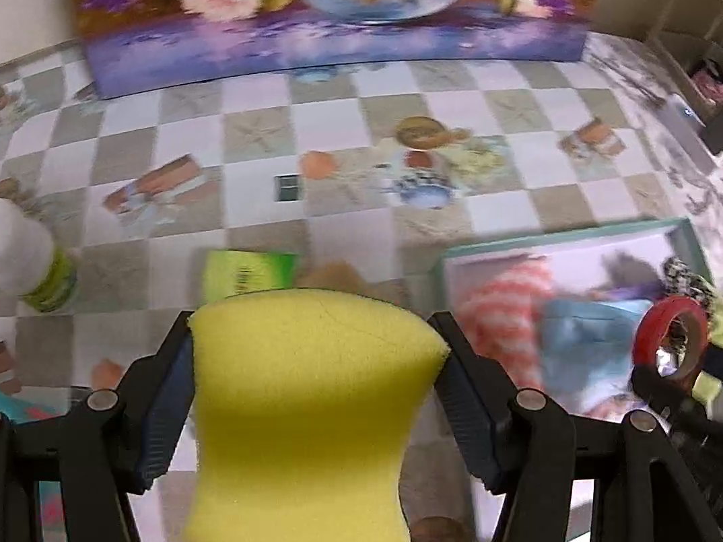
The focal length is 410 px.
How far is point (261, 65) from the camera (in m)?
0.41
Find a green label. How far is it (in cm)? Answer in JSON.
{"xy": [52, 285], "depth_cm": 25.8}
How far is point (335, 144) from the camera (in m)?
0.36
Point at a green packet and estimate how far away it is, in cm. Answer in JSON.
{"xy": [250, 273], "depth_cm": 28.1}
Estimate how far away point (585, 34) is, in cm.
40.4
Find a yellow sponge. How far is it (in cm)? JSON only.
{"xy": [307, 431], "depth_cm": 9.5}
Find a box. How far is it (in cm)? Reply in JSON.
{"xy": [570, 240], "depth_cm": 29.1}
